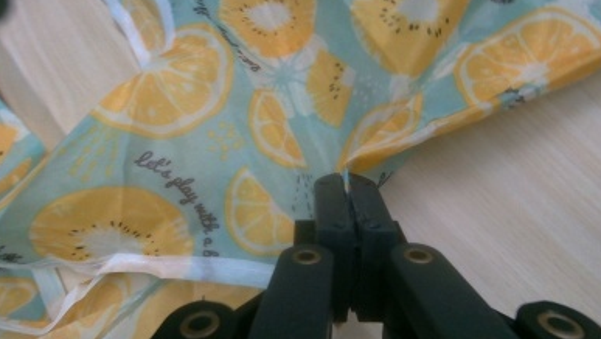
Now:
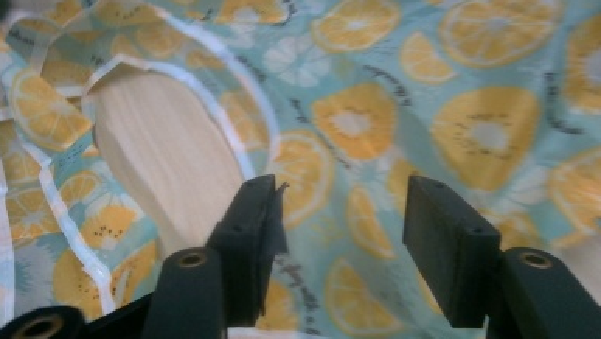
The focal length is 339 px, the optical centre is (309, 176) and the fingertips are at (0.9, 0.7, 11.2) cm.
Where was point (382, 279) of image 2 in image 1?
[292, 190]
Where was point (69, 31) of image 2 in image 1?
out of view
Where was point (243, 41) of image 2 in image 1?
out of view
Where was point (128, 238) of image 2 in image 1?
[10, 160]
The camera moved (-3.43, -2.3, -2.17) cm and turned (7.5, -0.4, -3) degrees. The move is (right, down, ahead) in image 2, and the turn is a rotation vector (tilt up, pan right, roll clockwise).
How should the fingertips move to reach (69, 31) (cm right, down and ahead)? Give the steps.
Match in image 1: out of view, so can't triangulate
Depth ≈ 24.1 cm
Right of the camera ≈ -17.3 cm
Down from the camera ≈ -10.4 cm
From the fingertips = (right, down, depth) - fingertips = (-17.3, -10.4, 24.1) - (0.9, 0.7, 11.2) = (-18.2, -11.1, 12.9) cm
Between the fingers? no
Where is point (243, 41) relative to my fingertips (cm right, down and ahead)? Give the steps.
Match in image 1: out of view, so can't triangulate
Depth ≈ 22.5 cm
Right of the camera ≈ -4.5 cm
Down from the camera ≈ -9.1 cm
From the fingertips = (right, down, depth) - fingertips = (-4.5, -9.1, 22.5) - (0.9, 0.7, 11.2) = (-5.4, -9.8, 11.3) cm
Between the fingers? no
